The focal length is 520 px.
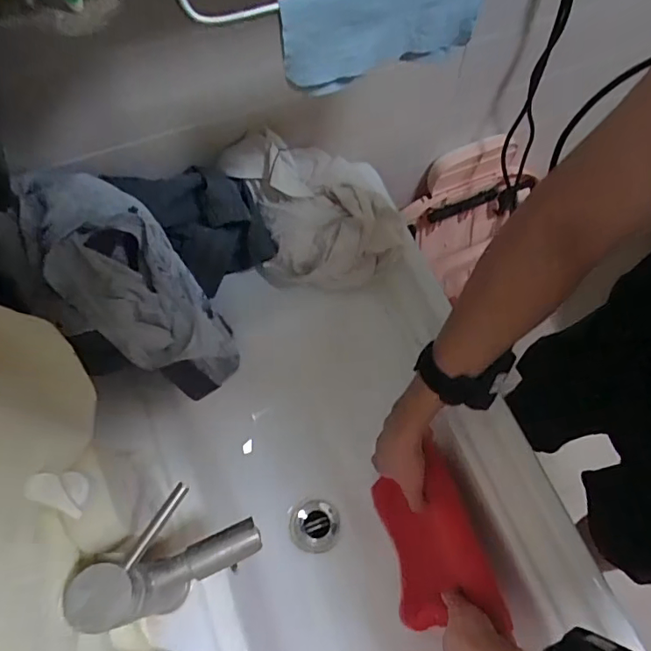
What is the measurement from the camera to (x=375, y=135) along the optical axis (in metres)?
0.69

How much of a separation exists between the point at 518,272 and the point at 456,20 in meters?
0.20

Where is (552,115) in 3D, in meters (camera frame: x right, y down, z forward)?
(0.319, -0.296, 0.710)

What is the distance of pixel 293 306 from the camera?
0.66 m

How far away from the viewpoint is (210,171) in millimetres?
599

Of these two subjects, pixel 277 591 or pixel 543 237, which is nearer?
pixel 543 237

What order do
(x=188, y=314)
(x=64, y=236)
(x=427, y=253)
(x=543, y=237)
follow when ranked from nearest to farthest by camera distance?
(x=543, y=237), (x=64, y=236), (x=188, y=314), (x=427, y=253)

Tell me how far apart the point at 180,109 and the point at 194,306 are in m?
0.20

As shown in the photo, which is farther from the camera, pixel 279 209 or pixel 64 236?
pixel 279 209

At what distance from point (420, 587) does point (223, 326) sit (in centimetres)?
37.3

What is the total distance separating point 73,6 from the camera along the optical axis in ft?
1.08

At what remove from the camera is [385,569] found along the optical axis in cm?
66.4

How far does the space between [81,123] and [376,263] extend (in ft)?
1.12

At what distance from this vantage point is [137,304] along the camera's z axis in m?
0.52

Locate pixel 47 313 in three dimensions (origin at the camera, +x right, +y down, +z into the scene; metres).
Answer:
(-0.261, -0.012, 0.496)

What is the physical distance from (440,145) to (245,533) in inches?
23.07

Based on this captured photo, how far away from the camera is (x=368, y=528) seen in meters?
0.69

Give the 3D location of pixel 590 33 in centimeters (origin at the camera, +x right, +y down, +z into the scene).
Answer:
(31.5, -34.7, 59.9)

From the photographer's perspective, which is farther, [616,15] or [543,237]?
[616,15]

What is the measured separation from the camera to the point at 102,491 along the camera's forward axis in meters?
0.42

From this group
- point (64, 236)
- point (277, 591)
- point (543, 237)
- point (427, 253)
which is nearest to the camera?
point (543, 237)

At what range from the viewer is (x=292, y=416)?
0.67 metres

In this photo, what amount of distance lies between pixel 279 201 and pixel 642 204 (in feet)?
1.32
